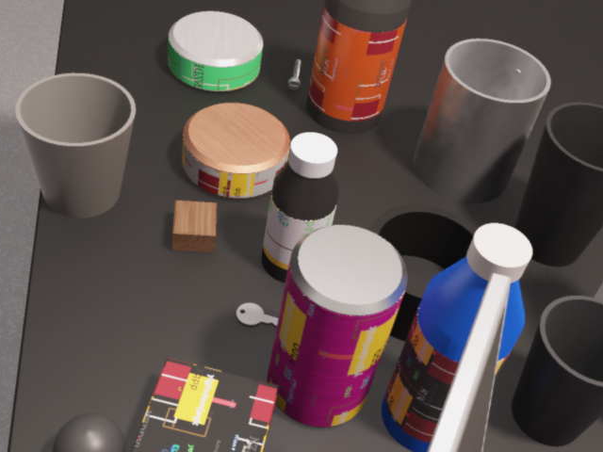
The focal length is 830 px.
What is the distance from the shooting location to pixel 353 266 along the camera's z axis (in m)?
0.46

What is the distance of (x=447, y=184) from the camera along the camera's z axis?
681 millimetres

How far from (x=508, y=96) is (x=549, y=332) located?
9.62 inches

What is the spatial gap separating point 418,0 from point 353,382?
1.807 ft

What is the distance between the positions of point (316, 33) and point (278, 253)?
332mm

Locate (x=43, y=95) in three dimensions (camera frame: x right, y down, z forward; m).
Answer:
(-0.186, -0.094, 0.599)

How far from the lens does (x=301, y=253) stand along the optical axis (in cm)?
45.7

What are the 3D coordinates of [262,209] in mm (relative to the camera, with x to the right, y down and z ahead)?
(-31, -13, 651)

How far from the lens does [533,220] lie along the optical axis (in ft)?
2.07

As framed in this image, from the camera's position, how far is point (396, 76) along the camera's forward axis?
803 mm

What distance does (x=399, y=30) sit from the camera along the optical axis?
671 millimetres

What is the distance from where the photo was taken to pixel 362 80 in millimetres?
690

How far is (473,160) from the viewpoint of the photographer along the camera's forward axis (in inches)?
25.87

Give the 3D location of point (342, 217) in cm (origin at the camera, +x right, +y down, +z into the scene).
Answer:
(3.2, -0.7, 65.7)

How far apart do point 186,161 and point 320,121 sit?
0.14 m

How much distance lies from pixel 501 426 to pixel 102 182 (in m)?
0.32

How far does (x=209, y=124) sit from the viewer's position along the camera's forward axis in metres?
0.66
